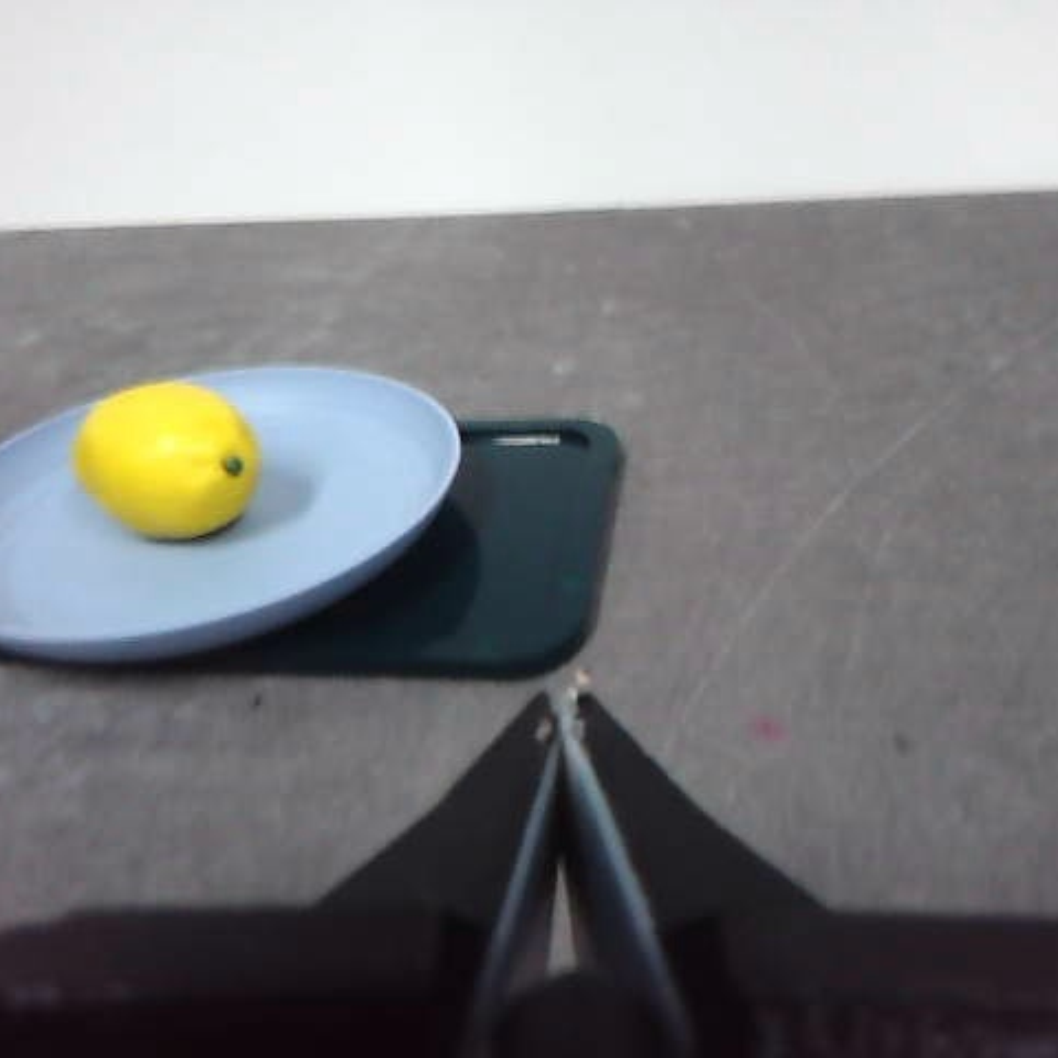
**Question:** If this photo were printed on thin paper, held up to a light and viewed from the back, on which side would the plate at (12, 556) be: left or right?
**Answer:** Right.

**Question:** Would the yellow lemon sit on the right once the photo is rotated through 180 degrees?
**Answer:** Yes.

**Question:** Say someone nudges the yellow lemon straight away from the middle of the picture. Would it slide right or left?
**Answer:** Left.

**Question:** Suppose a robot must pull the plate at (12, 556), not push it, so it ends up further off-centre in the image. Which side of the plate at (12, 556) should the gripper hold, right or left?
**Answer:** Left.

